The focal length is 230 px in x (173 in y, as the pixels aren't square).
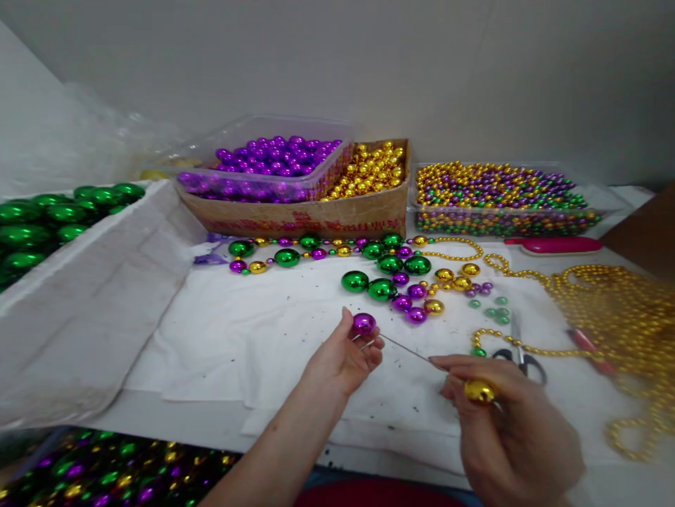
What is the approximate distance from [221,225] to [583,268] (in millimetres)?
859

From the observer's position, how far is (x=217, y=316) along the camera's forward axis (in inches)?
18.18

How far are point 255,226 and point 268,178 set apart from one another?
20.3cm

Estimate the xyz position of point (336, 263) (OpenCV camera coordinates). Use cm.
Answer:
(-0.1, 3.2, 54.0)

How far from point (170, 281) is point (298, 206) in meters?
0.34

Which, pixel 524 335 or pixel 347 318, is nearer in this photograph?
pixel 347 318

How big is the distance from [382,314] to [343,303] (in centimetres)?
8.0

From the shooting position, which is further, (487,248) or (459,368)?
(487,248)

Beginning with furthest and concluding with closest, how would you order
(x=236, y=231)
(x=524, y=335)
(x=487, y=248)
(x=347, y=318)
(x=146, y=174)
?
(x=146, y=174) → (x=236, y=231) → (x=487, y=248) → (x=524, y=335) → (x=347, y=318)

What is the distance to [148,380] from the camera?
0.37m

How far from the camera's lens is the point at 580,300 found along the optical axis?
370mm

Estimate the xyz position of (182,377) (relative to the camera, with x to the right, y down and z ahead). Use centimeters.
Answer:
(-23.6, 25.3, 36.9)

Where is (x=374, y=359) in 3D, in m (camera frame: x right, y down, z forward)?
(0.048, 0.181, 0.287)

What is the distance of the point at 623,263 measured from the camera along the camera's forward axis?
0.43 m

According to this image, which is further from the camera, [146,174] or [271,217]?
[146,174]

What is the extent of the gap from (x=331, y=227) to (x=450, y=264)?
0.979 feet

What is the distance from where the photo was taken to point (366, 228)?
53.3 cm

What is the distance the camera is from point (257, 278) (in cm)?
52.9

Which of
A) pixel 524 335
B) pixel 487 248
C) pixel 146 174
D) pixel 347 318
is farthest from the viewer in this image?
pixel 146 174

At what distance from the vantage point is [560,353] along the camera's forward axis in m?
0.32

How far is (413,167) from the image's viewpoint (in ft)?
2.24

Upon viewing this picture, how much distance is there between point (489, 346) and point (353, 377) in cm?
23.6

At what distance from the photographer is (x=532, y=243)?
50.1 cm
